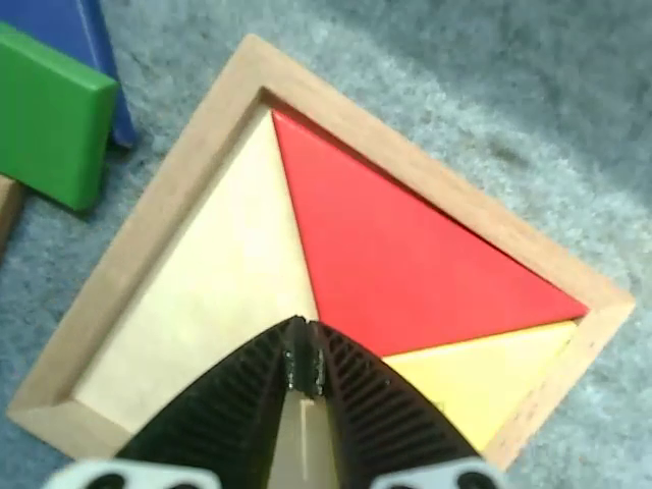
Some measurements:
Query: Pixel 296,191 and pixel 386,267: distance in cm? Just the number.
Result: 3.1
Query: Checking: how far is pixel 524,295 from pixel 575,332 in cm? Just the number.
Result: 1.7
Query: Work out how far pixel 386,267 is from the camera's viewpoint. In cm, please. Just the number.
Result: 12.0
Query: Determine the distance from pixel 563,70 to pixel 471,338. In cm, please. Just the number.
Result: 7.4
